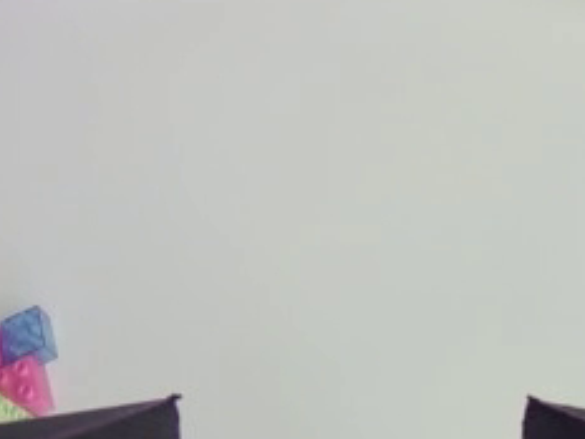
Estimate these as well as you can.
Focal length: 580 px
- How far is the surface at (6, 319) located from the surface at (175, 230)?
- Approximately 12.9 centimeters.
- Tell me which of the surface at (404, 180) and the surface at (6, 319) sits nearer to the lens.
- The surface at (6, 319) sits closer.
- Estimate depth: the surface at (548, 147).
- The surface at (548, 147) sits about 40.1 centimeters away.
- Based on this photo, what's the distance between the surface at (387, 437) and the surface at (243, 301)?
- Straight line: 12.0 centimeters.
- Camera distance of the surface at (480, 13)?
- Estimated at 50.3 centimeters.
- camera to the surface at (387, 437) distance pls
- Looks like 29.3 centimeters.
